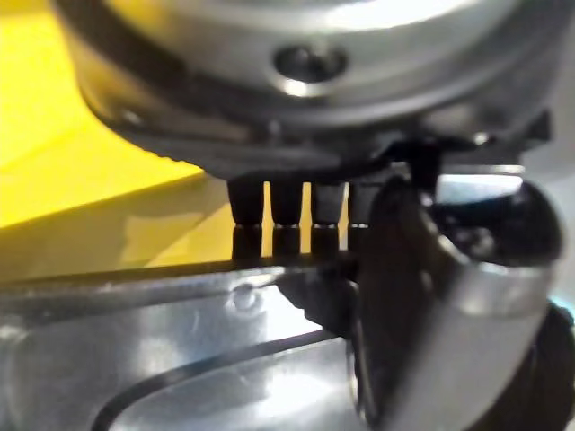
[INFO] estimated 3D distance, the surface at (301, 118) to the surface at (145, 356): 2.8 inches
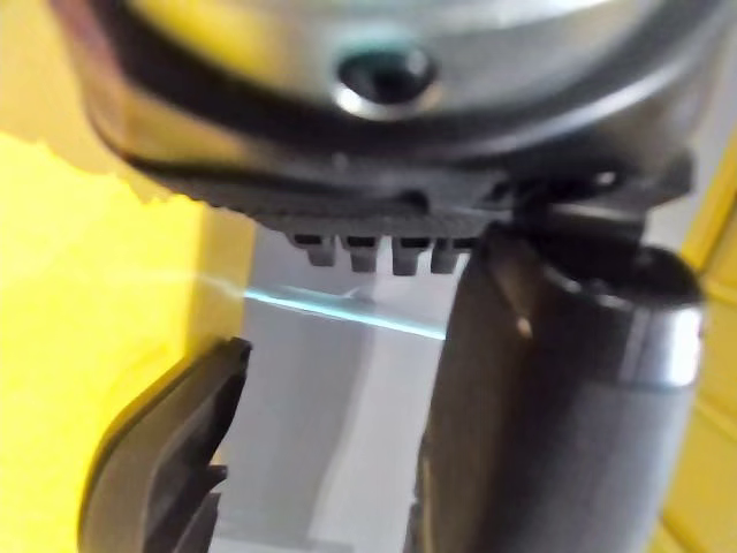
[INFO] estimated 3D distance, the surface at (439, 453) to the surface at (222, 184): 2.3 inches
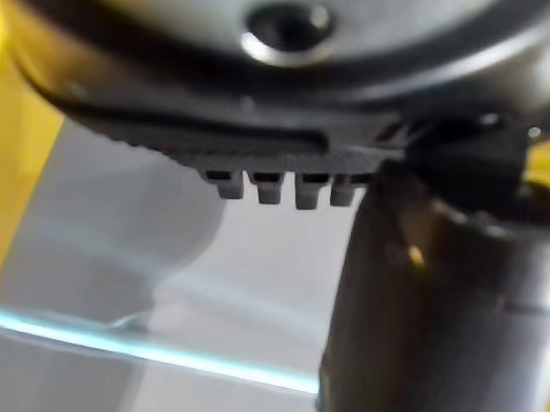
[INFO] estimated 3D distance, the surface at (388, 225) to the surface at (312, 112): 0.9 inches
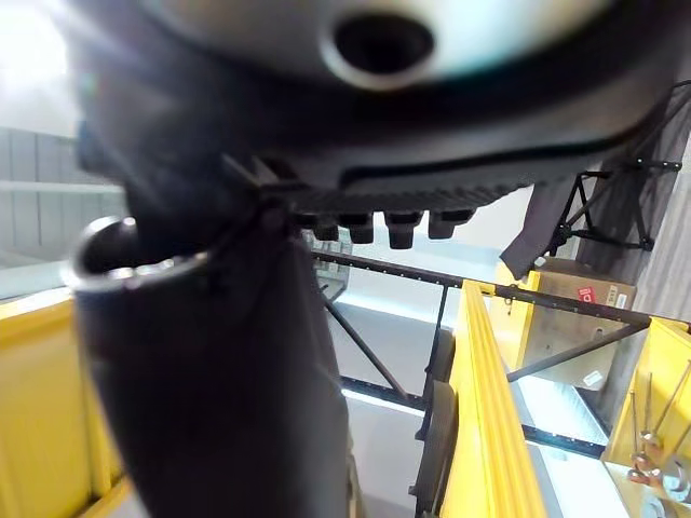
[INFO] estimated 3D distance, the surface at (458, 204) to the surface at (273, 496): 2.9 inches
